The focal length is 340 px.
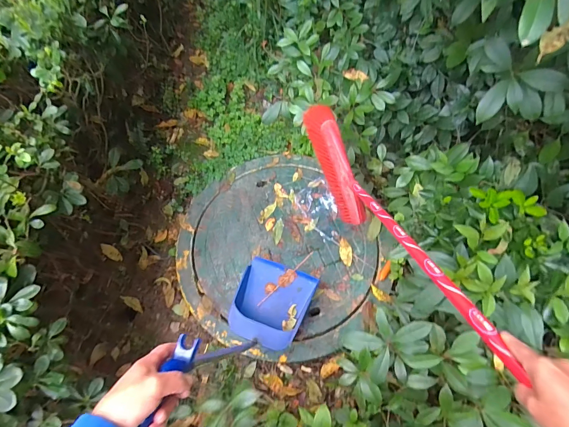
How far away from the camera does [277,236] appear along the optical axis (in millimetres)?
1378

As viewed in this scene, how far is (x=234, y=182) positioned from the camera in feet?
4.965

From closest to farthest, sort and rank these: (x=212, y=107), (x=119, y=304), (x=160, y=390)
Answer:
(x=160, y=390) < (x=119, y=304) < (x=212, y=107)

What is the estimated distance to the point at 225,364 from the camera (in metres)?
1.161

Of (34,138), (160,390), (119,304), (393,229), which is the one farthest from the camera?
(119,304)

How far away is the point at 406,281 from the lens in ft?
3.057

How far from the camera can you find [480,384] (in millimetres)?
716

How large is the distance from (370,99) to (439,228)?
633 millimetres

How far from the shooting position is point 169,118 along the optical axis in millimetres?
1851

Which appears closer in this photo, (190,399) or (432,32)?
(190,399)

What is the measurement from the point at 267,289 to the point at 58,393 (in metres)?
0.659

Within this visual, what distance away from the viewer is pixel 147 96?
192.3 centimetres

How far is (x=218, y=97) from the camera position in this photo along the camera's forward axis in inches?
72.40

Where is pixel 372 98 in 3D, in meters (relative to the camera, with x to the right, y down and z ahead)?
(0.322, -0.422, 1.245)

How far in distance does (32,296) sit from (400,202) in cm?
102.8

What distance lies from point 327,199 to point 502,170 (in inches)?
27.62

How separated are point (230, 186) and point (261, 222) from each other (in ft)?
0.768

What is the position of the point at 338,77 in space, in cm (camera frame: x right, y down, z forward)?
(23.0, -57.5, 143.8)

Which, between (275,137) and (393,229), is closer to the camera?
(393,229)

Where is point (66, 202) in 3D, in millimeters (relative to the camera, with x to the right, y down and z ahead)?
(-570, -29, 891)

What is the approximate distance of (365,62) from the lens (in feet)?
4.782

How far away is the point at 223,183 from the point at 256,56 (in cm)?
89.9

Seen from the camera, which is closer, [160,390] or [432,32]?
[160,390]
